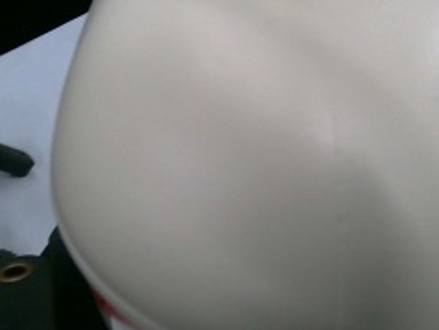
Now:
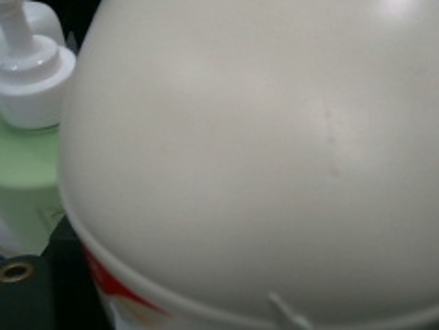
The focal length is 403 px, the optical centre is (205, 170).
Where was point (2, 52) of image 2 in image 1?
out of view
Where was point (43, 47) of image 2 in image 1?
out of view
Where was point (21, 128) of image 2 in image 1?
out of view
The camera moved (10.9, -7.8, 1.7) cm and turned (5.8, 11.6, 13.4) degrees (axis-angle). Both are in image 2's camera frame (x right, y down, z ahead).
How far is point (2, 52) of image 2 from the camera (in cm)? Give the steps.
In image 1: out of view, so can't triangulate
Estimated depth ≈ 15.6 cm
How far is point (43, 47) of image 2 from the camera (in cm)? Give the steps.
In image 1: out of view, so can't triangulate
Estimated depth ≈ 15.7 cm
